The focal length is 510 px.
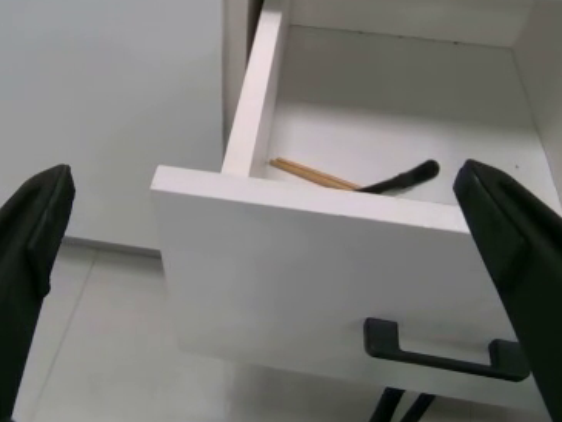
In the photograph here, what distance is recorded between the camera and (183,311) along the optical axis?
34.1 centimetres

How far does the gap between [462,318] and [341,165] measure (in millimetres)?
226

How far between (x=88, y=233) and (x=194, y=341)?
0.390 m

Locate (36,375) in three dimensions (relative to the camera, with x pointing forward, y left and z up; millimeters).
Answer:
(684, 352, -236)

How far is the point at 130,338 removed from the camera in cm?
72.1

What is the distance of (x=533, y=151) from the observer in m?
0.541

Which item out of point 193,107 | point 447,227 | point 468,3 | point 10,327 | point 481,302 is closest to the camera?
point 10,327

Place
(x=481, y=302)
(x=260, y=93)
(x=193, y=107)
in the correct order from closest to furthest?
(x=481, y=302) → (x=260, y=93) → (x=193, y=107)

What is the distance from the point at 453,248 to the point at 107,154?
42.8 centimetres

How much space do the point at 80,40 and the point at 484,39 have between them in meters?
0.480

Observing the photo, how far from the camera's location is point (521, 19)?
0.617 m

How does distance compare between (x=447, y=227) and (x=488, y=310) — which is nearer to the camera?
(x=447, y=227)

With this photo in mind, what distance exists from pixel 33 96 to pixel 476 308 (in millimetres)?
470

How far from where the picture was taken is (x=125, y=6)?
0.428 meters

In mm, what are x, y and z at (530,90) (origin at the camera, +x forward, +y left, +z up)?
(586, -278, 136)

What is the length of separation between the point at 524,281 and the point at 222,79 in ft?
1.344

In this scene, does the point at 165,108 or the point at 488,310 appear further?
the point at 165,108

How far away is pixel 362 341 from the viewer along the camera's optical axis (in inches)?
13.52

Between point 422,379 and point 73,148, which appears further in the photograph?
point 73,148

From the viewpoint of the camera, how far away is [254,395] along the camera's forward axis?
0.691 meters

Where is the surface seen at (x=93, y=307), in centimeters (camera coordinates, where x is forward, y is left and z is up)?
(74.7, 29.1, -14.8)

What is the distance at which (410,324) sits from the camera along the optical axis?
328 mm

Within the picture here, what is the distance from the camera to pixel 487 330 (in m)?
0.326
